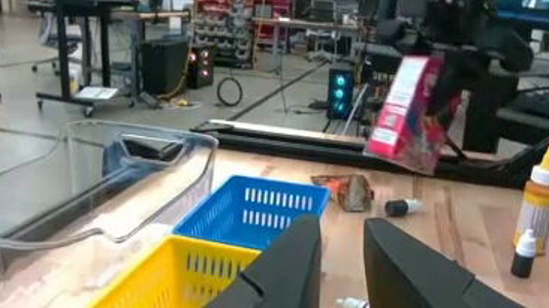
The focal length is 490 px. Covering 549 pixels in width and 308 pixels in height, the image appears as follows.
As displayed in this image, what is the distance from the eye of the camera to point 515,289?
49.1cm

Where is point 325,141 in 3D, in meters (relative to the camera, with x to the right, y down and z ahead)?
(0.089, -0.022, 0.840)

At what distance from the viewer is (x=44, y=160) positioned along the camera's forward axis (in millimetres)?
526

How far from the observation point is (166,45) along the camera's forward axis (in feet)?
11.866

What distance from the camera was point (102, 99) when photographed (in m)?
3.428

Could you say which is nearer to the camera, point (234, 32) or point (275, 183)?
point (275, 183)

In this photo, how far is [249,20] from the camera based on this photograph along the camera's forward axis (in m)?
4.099

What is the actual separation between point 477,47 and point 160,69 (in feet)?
11.075

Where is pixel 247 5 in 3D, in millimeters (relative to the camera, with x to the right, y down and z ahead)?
(-225, -1255, 4095)

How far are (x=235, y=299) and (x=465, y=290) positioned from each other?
3.3 centimetres

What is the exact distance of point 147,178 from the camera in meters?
0.545

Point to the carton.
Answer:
(403, 112)

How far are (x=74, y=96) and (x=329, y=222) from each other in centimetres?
321.2

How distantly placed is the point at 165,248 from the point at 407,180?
1.474ft

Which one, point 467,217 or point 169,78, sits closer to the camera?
point 467,217

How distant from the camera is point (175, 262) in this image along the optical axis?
411 millimetres

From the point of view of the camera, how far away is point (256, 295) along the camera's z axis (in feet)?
0.228

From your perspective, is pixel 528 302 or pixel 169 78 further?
pixel 169 78
